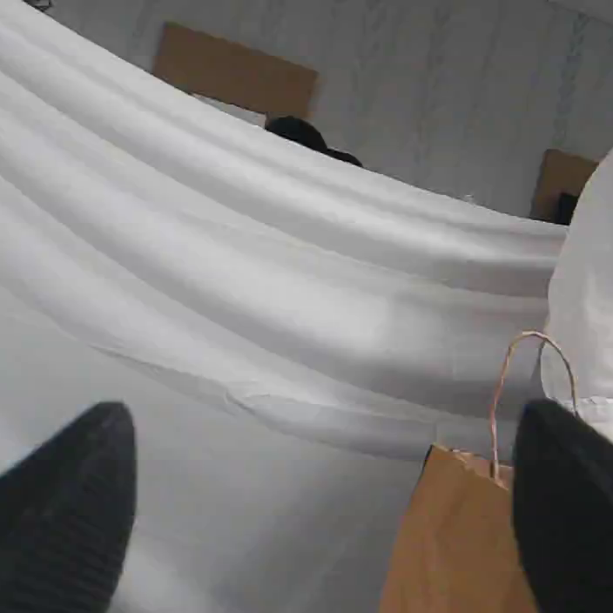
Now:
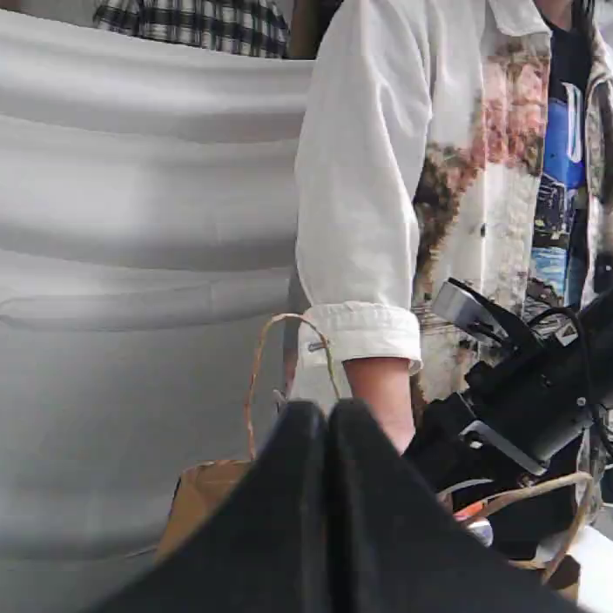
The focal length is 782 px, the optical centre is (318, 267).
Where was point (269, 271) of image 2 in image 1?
[493, 421]
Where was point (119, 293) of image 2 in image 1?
[354, 412]
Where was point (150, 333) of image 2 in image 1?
[374, 457]
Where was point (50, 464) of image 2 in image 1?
[261, 569]
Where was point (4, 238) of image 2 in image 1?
[269, 338]
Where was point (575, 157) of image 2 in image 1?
out of view
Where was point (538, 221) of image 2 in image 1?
out of view
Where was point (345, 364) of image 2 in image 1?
hidden
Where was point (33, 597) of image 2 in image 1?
out of view
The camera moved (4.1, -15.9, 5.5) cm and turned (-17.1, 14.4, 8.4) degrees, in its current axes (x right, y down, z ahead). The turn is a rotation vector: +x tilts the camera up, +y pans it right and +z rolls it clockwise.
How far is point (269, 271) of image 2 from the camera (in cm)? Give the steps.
Match in image 1: (493, 421)
Lens distortion: small
With the camera's turn undone = (493, 421) rotated by (17.1, -14.4, -8.4) degrees = (295, 172)
Shift in y = 172 - 271 = -99 px
Pixels from centre = 172 - 267 = -95 px
Depth = (focal length × move down - pixels from centre × move ahead) / shift = (782 × (-15.9) - (-95) × 5.5) / (-99) = (-12433.8 - (-522.5)) / (-99) = -11911.3 / (-99) = 120.3 cm
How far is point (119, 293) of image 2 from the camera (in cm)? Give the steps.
Match in image 1: (354, 412)
Lens distortion: small
With the camera's turn undone = (354, 412) rotated by (17.1, -14.4, -8.4) degrees = (159, 185)
Shift in y = 185 - 293 = -108 px
Pixels from centre = 185 - 267 = -82 px
Depth = (focal length × move down - pixels from centre × move ahead) / shift = (782 × (-15.9) - (-82) × 5.5) / (-108) = (-12433.8 - (-451)) / (-108) = -11982.8 / (-108) = 111.0 cm
